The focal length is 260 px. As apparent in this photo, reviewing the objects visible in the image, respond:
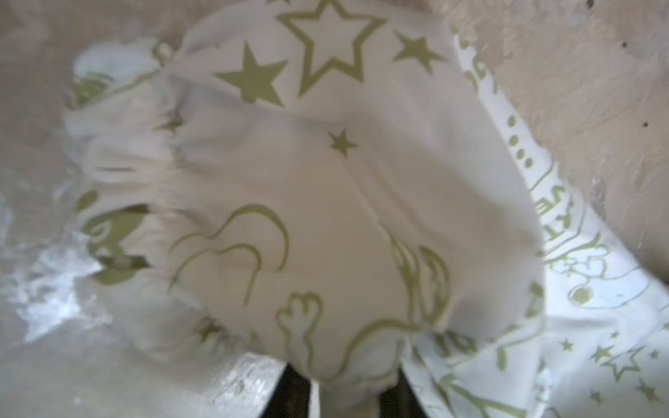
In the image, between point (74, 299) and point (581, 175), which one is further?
point (581, 175)

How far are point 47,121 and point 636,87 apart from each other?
12.16 inches

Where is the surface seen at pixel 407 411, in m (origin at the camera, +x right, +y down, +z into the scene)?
(0.017, 0.045, 0.062)

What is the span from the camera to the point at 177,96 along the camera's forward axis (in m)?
0.078

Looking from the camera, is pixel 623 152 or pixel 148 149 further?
pixel 623 152

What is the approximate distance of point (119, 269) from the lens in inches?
2.95

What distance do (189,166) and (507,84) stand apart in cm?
14.8

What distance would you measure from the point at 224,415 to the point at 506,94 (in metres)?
0.181

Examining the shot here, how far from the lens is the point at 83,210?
0.072 meters

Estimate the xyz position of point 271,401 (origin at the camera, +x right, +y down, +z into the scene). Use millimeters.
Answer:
(-16, 45, 66)

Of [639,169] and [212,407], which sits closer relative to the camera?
[212,407]

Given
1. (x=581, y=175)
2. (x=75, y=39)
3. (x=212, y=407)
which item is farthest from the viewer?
(x=581, y=175)

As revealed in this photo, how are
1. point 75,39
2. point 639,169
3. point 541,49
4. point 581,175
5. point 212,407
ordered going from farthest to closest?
point 639,169 → point 581,175 → point 541,49 → point 212,407 → point 75,39

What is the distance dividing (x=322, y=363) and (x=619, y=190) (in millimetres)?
242

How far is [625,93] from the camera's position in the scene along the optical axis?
0.168 metres

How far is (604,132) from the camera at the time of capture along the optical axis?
0.540 ft

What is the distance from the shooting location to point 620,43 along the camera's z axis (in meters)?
0.158

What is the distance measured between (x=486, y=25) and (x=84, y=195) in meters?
0.165

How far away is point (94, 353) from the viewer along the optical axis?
78 millimetres

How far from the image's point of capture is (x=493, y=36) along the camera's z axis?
119mm

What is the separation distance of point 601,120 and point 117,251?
0.258 meters

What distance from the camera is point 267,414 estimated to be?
63 millimetres

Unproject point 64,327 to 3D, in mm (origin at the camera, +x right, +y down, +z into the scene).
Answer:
(-75, 31, 75)
